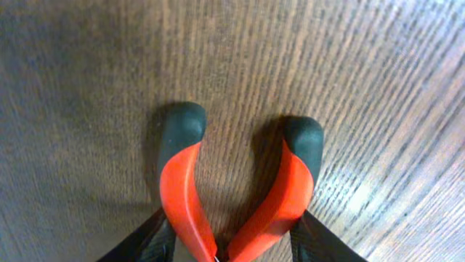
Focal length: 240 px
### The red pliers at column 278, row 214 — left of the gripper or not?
No.

